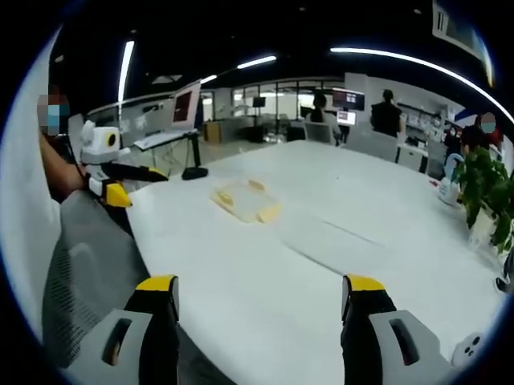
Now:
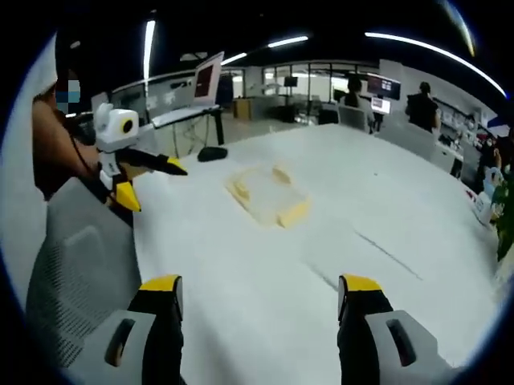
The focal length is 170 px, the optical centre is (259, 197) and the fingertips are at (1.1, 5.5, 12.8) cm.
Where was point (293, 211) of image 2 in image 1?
[270, 211]
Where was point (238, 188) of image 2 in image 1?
[222, 196]
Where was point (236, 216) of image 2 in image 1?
[221, 219]
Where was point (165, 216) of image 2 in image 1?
[157, 226]
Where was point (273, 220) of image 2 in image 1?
[254, 219]
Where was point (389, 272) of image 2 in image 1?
[358, 249]
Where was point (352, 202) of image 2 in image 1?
[319, 201]
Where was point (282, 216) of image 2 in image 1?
[261, 214]
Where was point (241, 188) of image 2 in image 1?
[225, 196]
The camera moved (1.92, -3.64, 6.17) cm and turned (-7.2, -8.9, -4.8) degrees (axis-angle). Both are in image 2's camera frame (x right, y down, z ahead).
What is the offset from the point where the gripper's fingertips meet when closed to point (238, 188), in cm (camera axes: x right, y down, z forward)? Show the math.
Same point in image 1: (222, 196)
Lens distortion: small
With the camera's turn undone = (222, 196) rotated by (7.2, 8.9, 4.8) degrees = (250, 173)
Parallax in y = 173 − 188 = -15 px
Pixels from centre = 173 − 197 = -24 px
Depth = (focal length × move down − pixels from centre × move ahead) / parallax = (170 × (-3.64) − (-24) × 6.17) / (-15) = (-618.8 − (-148.08)) / (-15) = -470.72 / (-15) = 31.4 cm
Right of the camera ≈ -4.0 cm
Down from the camera ≈ -1.8 cm
Offset = (right, down, depth) − fingertips = (-4.0, -1.8, 31.4) − (1.1, 5.5, 12.8) = (-5.1, -7.3, 18.6) cm
Between the fingers? no
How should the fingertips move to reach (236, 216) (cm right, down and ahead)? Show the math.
Same point in image 1: (221, 219)
Lens distortion: small
With the camera's turn undone = (221, 219) rotated by (7.2, 8.9, 4.8) degrees = (247, 195)
Parallax in y = 195 − 216 = -21 px
Pixels from centre = 195 − 197 = -2 px
Depth = (focal length × move down − pixels from centre × move ahead) / parallax = (170 × (-3.64) − (-2) × 6.17) / (-21) = (-618.8 − (-12.34)) / (-21) = -606.46 / (-21) = 28.9 cm
Right of the camera = (x − centre x) × depth / focal length = (236 − 259) × 28.9 / 170 = -3.9 cm
Down from the camera = (y − centre y) × depth / focal length = (216 − 197) × 28.9 / 170 = 3.2 cm
Offset = (right, down, depth) − fingertips = (-3.9, 3.2, 28.9) − (1.1, 5.5, 12.8) = (-5.0, -2.3, 16.1) cm
Between the fingers? no
